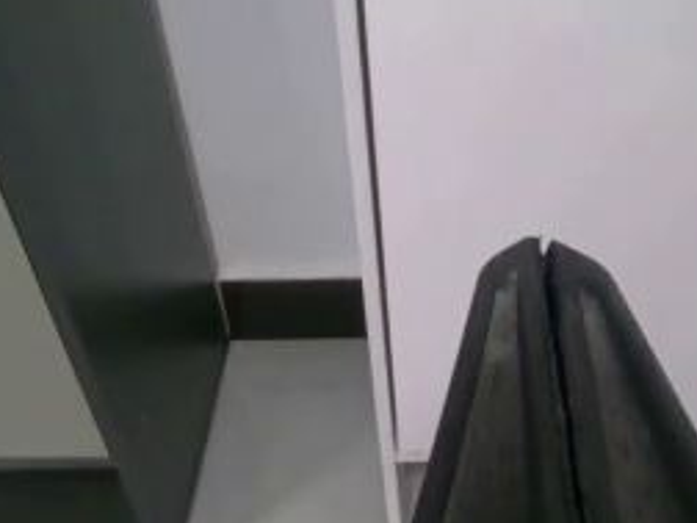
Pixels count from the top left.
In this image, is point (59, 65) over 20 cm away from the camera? Yes
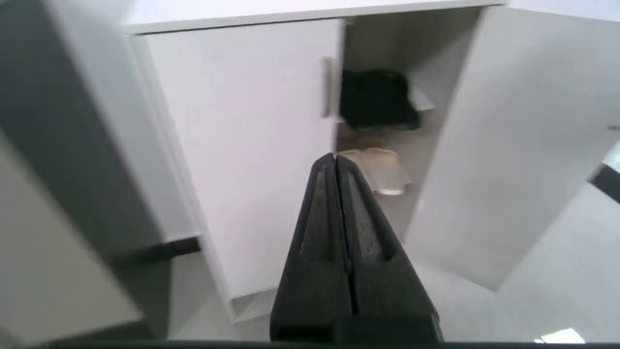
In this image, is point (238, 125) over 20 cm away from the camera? Yes
